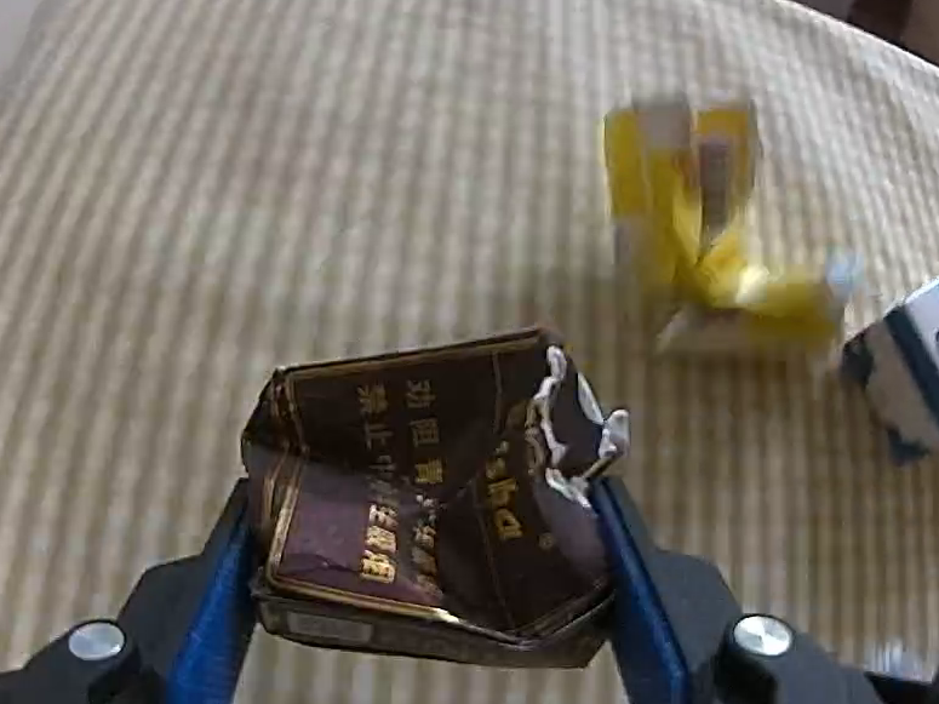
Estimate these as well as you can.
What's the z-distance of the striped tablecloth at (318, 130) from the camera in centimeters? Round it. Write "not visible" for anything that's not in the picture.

25 centimetres

